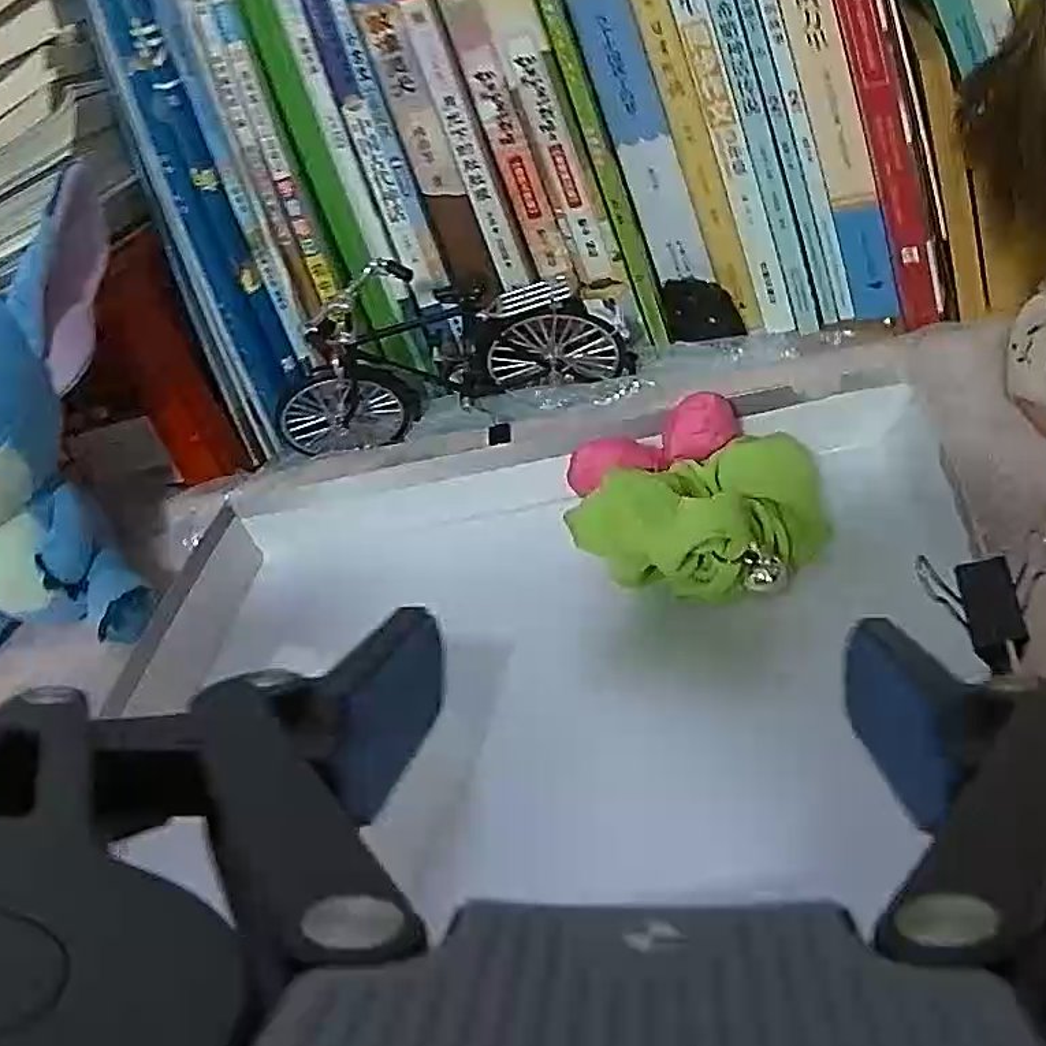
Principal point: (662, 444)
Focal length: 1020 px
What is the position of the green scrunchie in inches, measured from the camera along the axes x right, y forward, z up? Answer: (0.3, 12.0, -1.6)
